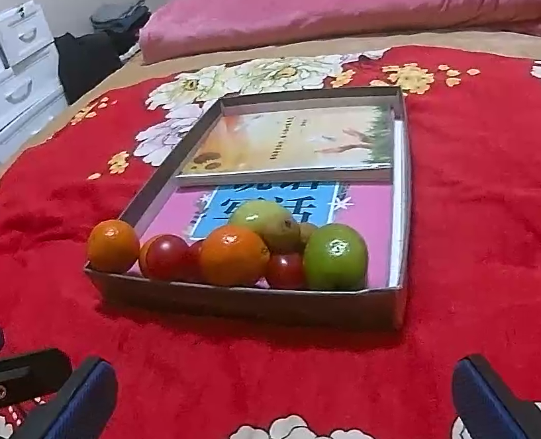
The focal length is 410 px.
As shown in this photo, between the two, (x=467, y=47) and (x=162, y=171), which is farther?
(x=467, y=47)

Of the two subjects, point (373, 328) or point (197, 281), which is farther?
point (197, 281)

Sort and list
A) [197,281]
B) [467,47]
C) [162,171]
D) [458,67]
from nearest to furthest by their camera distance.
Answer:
[197,281]
[162,171]
[458,67]
[467,47]

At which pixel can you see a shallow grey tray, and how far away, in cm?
(252, 302), 23.9 cm

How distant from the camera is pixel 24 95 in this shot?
4.424 ft

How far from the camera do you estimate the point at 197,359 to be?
0.24 m

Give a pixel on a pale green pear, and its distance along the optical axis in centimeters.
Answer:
[269, 221], 27.4 centimeters

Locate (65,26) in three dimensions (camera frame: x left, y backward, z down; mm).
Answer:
(1169, -1914, -1107)

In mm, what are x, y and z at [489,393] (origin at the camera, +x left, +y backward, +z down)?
(-53, -81, 41)

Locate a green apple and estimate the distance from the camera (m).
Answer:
(335,257), 0.226 m

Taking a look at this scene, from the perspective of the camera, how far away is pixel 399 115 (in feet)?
1.32

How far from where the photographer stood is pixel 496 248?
0.25 meters

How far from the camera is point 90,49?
1.58 metres

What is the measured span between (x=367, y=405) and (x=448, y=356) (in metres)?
0.05

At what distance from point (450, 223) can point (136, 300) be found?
235mm

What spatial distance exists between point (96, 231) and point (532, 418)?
28.0 cm

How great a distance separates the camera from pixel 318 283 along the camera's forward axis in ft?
0.75

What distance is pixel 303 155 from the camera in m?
0.38

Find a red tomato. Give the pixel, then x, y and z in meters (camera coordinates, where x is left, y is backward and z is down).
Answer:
(167, 257), at (0.065, -0.251, 0.024)

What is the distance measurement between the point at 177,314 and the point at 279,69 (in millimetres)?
449

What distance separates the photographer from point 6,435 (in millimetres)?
213
